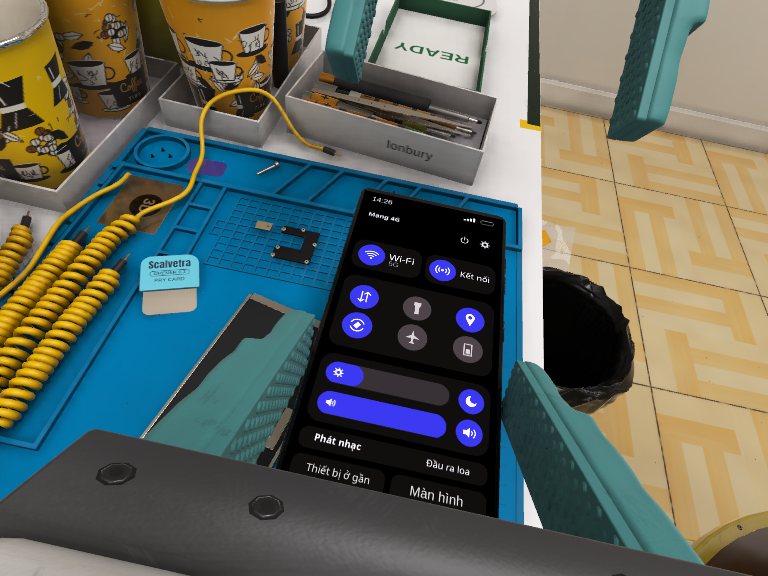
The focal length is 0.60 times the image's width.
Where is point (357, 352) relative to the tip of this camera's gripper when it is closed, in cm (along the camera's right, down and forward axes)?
(-2.0, -0.4, 0.4)

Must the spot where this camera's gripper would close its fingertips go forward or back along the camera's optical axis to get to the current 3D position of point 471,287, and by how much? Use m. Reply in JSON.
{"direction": "forward", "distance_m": 0.031}

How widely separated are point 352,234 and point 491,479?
0.123 m

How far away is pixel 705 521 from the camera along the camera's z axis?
987 mm

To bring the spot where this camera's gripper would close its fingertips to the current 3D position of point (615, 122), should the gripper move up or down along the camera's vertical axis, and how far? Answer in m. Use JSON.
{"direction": "up", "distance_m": 0.094}

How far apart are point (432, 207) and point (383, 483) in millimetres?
139

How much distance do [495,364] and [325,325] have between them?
72 mm

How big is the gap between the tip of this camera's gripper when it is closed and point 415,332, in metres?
0.018

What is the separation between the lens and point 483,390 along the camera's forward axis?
18.4 cm

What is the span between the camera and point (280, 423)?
24.6cm

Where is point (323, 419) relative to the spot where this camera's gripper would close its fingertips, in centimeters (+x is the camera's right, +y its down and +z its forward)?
(-3.2, 1.8, -1.3)

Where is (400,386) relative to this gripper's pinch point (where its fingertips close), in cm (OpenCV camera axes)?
(-0.3, 0.8, -0.2)

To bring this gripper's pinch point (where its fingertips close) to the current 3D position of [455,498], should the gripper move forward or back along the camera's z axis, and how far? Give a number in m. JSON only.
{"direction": "back", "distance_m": 0.024}

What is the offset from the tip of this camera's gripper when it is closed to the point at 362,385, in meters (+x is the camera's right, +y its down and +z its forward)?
(-0.018, 0.007, -0.004)

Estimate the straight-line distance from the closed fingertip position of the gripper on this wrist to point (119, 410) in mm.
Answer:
161

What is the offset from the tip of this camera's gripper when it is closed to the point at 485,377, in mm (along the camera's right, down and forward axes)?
(31, 6, 5)

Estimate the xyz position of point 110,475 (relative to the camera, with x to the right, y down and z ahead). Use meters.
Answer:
(-0.036, 0.025, 0.062)

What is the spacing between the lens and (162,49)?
1.360 ft

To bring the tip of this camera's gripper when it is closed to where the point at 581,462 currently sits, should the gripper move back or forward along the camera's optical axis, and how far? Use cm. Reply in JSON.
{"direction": "back", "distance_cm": 6.8}

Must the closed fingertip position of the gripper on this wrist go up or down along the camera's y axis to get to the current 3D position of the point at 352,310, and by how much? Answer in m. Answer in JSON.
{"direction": "up", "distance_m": 0.020}
